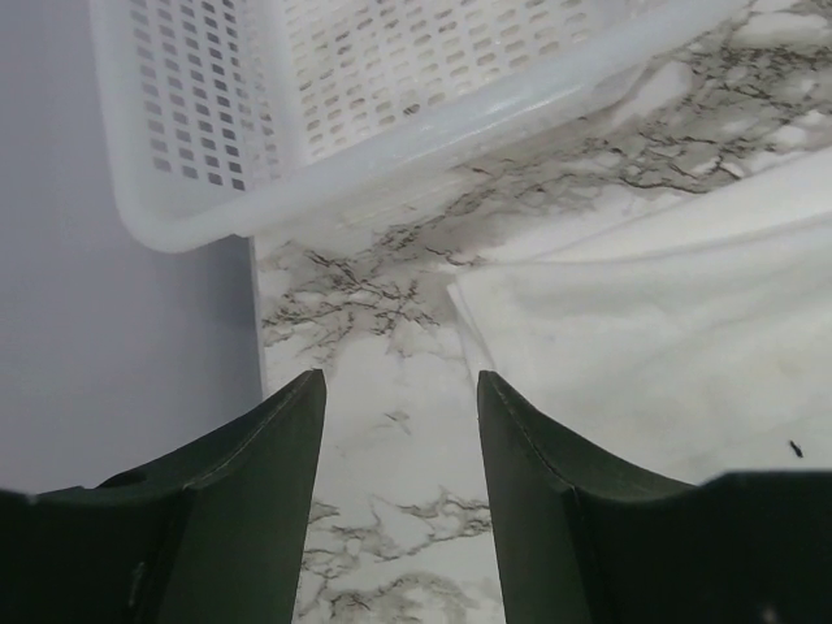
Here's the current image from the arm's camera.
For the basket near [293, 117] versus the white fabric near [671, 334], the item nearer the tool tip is the white fabric.
